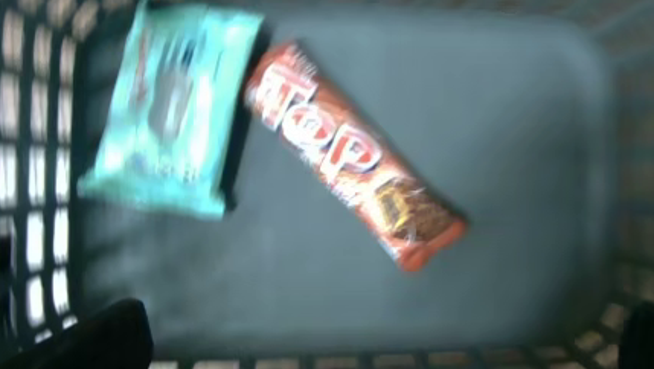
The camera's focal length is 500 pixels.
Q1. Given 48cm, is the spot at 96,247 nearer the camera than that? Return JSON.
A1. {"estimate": true}

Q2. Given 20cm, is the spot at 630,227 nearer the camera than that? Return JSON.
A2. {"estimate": false}

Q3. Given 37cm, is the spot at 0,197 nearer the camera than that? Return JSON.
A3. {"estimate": true}

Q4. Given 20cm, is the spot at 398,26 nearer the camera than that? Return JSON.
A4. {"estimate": false}

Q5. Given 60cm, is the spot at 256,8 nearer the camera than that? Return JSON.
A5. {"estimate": true}

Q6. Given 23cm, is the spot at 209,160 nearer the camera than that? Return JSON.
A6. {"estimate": false}

